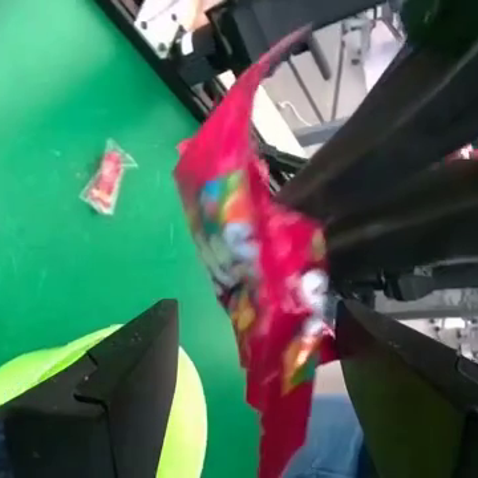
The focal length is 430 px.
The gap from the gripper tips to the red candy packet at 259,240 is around 4.0cm.
